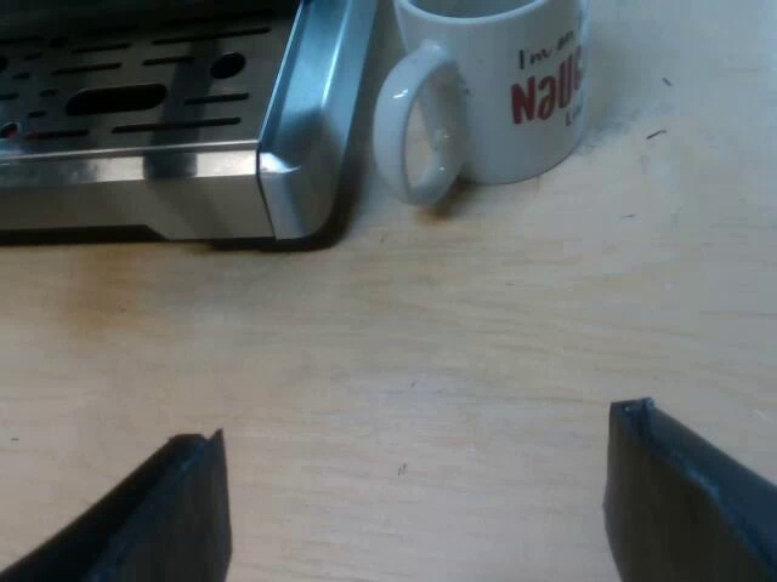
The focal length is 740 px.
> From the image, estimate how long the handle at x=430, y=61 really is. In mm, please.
~68 mm
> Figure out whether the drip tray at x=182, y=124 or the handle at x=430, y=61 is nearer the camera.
the handle
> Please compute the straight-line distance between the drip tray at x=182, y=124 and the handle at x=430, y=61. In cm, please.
~12.7 cm
